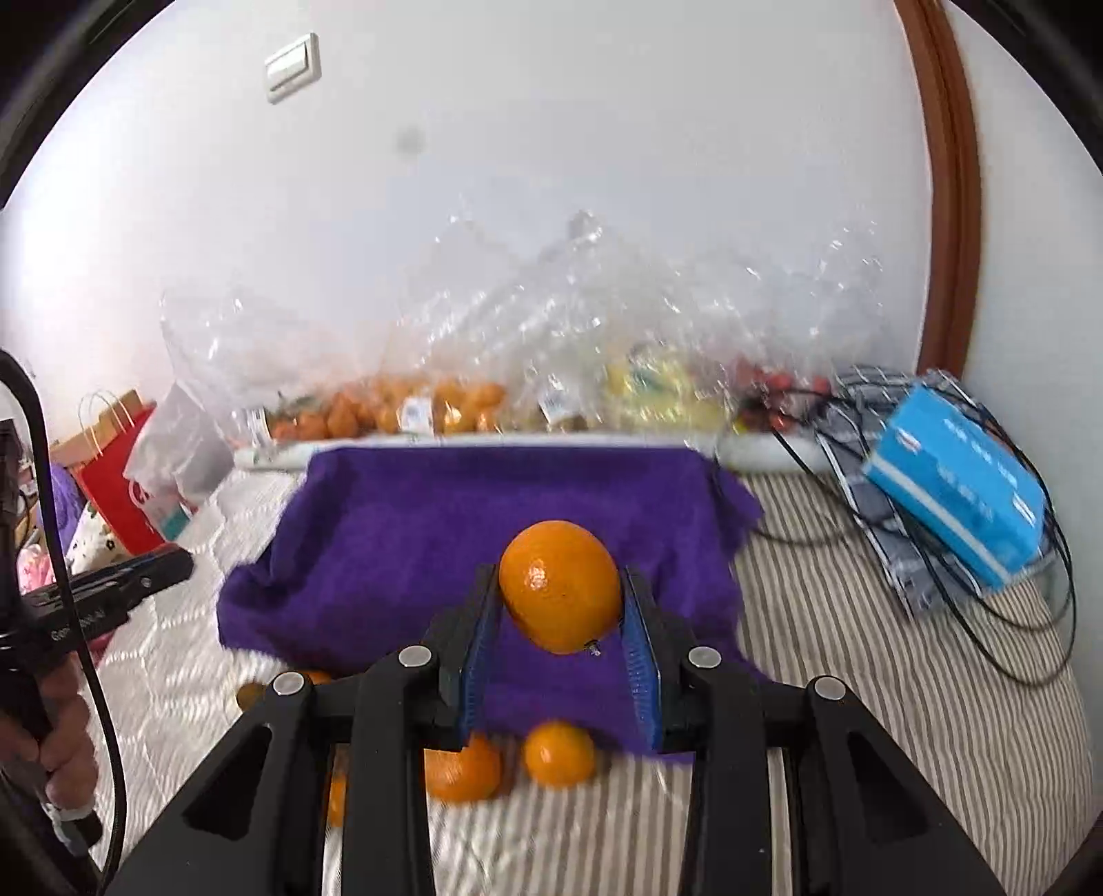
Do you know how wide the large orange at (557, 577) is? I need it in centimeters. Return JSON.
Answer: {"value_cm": 3.0}
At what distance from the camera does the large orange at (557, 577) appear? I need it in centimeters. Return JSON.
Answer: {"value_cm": 10.3}
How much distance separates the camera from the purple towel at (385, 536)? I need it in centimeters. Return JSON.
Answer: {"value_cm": 32.2}
